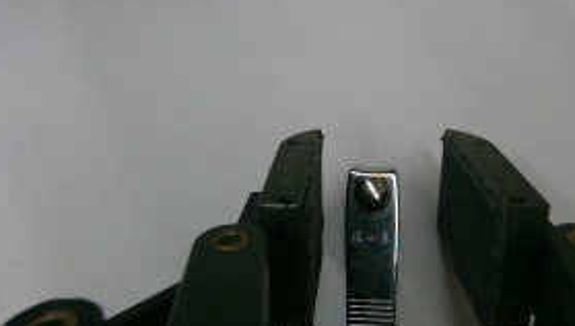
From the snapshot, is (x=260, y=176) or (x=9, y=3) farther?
(x=9, y=3)

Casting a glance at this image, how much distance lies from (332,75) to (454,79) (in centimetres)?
3.4

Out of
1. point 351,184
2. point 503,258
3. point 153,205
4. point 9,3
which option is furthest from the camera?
point 9,3

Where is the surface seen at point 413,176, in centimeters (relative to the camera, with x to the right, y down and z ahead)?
(3.2, 0.3, 11.1)

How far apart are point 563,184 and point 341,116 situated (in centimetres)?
5.9

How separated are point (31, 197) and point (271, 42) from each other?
0.077m

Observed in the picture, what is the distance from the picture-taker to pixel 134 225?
0.120 m

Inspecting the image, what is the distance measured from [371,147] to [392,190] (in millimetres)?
22

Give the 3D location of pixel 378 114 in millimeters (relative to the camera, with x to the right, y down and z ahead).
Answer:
(25, -13, 120)

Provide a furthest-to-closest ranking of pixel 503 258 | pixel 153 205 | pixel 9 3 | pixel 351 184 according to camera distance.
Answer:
pixel 9 3
pixel 153 205
pixel 351 184
pixel 503 258

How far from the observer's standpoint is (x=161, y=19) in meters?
0.145

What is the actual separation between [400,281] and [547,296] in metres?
0.040

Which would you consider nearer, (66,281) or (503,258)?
(503,258)

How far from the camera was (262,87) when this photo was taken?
0.424ft

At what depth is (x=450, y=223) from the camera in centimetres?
9.2

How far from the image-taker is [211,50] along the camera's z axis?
13.7cm

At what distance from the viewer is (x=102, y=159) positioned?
0.129 meters

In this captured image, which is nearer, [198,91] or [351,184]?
[351,184]

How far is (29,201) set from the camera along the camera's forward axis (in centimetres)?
12.7

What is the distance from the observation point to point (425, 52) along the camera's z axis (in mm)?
125

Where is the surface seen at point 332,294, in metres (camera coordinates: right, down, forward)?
(0.011, 0.030, 0.104)

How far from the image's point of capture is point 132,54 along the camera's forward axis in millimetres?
142

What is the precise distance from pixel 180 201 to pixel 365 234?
0.165ft
